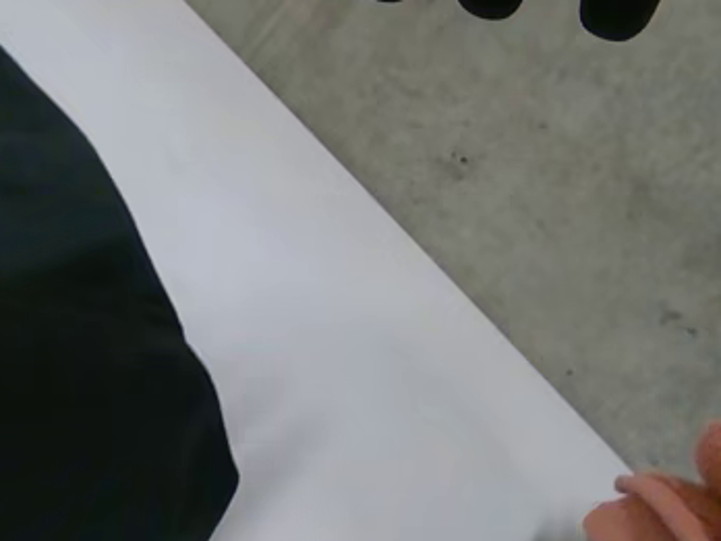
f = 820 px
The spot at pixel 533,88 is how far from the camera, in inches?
26.4
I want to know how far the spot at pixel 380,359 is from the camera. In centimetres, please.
51.0
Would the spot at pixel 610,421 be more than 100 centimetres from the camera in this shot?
No
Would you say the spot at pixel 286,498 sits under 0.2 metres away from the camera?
No
